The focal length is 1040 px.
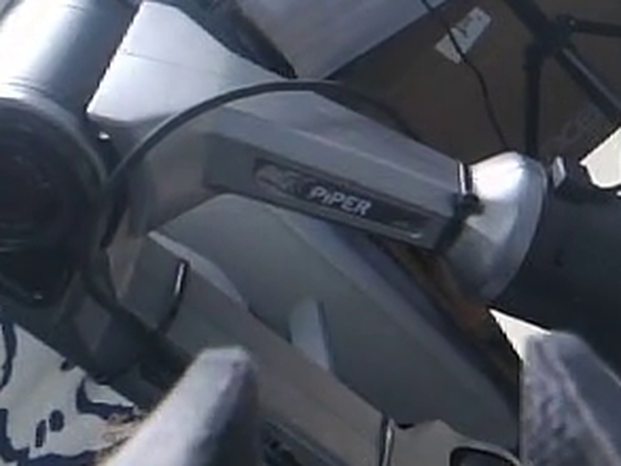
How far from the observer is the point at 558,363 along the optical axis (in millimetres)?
108

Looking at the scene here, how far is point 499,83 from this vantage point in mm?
2292

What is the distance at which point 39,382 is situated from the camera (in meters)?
1.148

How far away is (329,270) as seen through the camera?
1.481 meters

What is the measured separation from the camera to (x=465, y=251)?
0.419m

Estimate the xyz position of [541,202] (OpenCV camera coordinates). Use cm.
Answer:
(9.0, -1.2, 40.3)

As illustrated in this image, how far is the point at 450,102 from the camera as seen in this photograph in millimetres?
2304

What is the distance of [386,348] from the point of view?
5.065 ft

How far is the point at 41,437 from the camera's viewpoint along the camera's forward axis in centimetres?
113.4

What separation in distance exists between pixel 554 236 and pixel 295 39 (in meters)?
1.917

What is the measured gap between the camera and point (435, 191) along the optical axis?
0.424m

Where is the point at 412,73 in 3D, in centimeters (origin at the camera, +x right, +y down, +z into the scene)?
(22.4, -35.3, 227.7)

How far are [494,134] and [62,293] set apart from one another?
1.981 m

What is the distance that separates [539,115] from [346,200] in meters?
1.927

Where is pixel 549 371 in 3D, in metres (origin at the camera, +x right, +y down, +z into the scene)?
(0.024, 0.014, 0.106)

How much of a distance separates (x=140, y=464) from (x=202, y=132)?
13.13 inches
